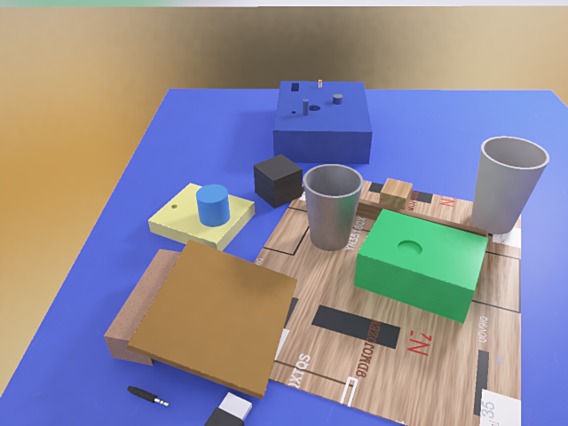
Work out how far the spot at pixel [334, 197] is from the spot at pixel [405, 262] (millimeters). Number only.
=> 97
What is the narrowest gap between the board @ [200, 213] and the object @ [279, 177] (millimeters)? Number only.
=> 24
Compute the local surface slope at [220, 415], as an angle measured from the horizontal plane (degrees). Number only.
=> 1
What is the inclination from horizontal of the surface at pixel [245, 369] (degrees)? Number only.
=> 17
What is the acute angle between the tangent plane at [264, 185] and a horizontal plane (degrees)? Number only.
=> 90
